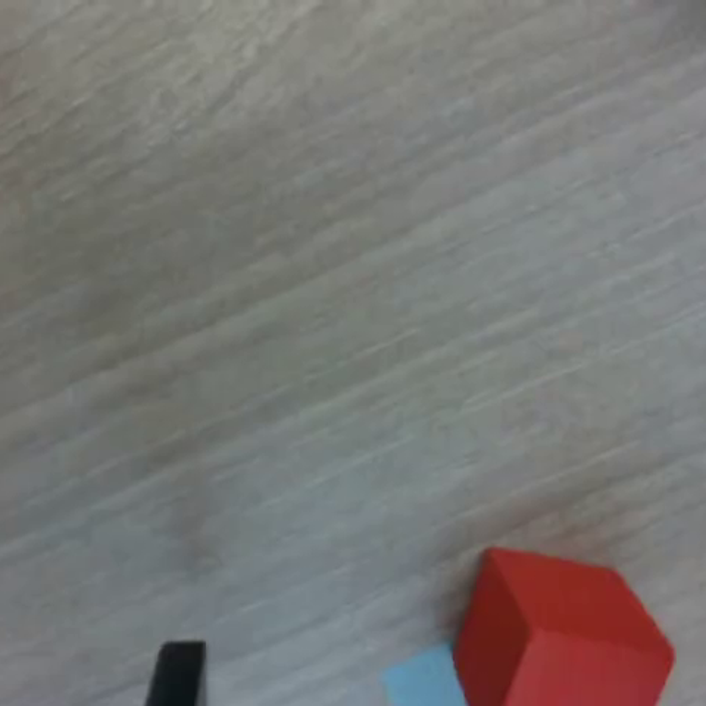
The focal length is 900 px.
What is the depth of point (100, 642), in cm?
17.0
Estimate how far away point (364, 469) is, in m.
0.16
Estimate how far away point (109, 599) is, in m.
0.17
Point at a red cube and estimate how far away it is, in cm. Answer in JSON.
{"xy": [556, 633], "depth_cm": 14.3}
